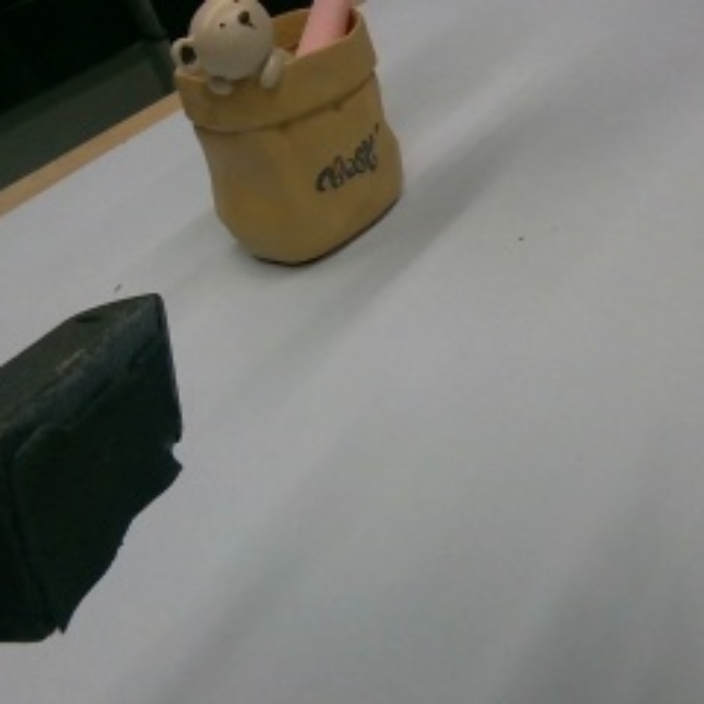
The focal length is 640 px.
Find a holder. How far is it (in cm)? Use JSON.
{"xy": [294, 142], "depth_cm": 23.6}
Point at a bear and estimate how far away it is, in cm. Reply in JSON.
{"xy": [230, 39], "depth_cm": 20.4}
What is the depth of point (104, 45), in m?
1.658
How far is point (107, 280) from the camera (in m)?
0.294
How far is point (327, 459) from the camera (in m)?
0.192
